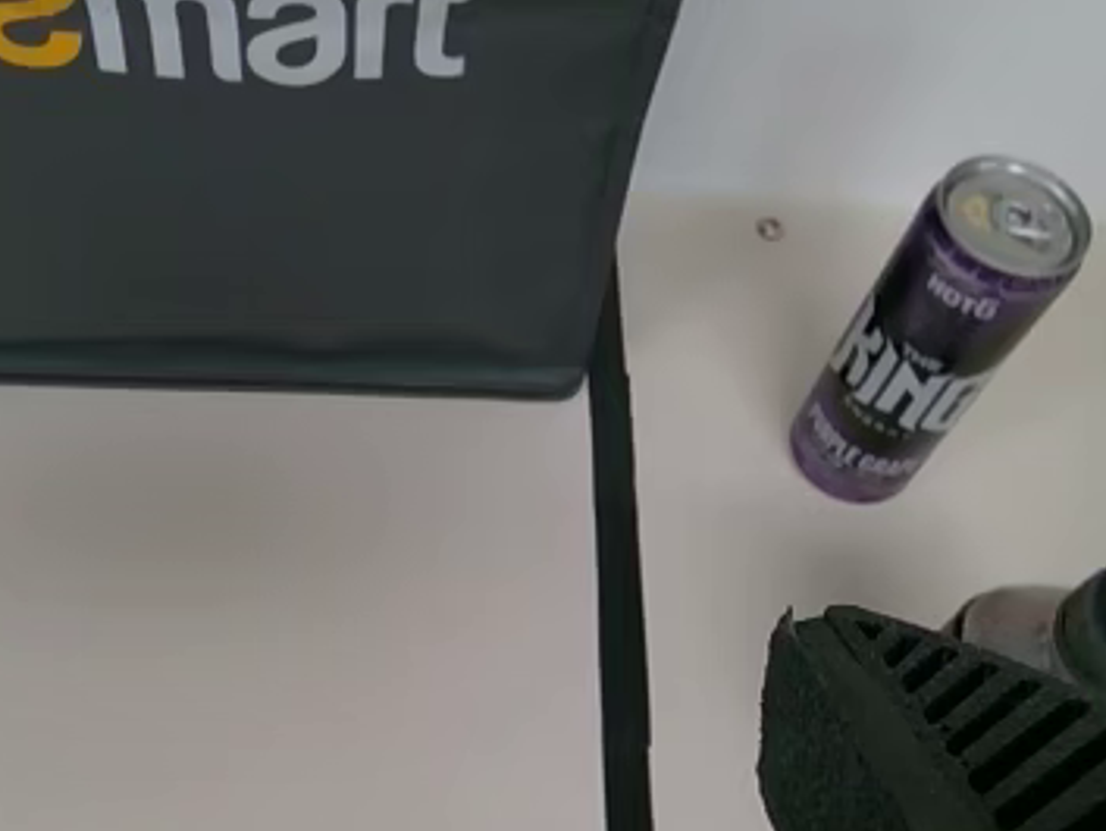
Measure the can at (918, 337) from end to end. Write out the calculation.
True span: about 15.4 cm
Edge pixels: (809, 475), (1050, 174)
Span in the image = sqrt((1050 - 809)^2 + (475 - 174)^2) = 386 px
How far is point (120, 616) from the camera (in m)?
0.492
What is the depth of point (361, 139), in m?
0.411
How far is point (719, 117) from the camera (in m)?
0.580
